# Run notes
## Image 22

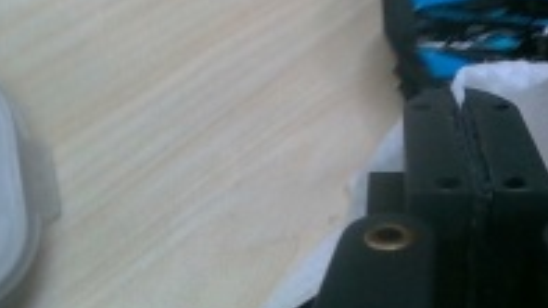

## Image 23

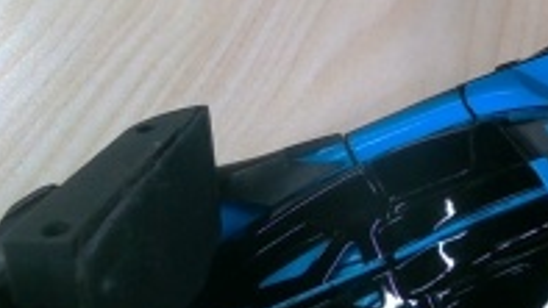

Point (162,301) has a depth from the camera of 0.079 m.
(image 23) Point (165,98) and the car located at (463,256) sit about 0.090 m from each other.
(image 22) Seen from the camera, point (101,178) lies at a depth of 0.225 m.
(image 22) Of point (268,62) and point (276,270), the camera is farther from point (268,62).
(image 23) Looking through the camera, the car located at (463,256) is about 0.086 m away.
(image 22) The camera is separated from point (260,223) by 0.222 m.
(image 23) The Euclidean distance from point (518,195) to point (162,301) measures 0.053 m.
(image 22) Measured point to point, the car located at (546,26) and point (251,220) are 0.140 m apart.
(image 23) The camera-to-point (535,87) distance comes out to 0.110 m.
